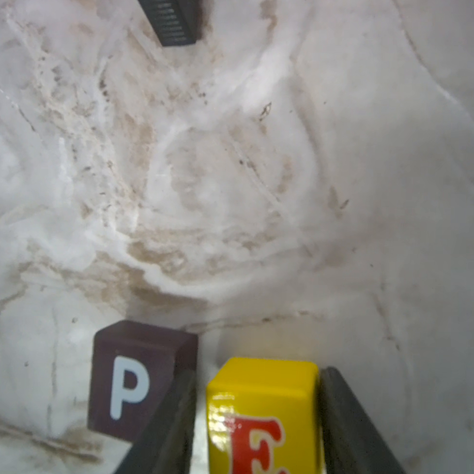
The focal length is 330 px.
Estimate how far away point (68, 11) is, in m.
0.132
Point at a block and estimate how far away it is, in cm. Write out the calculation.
Position in the image: (263, 422)
Endpoints: (207, 426), (318, 426)
Apparent size = 318 - 207 = 111 px
Physical size ≈ 2.8 cm
Depth = focal length × physical size / apparent size = 330 × 2.8 / 111 = 8.3 cm
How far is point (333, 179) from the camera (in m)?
0.100
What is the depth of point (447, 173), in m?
0.091
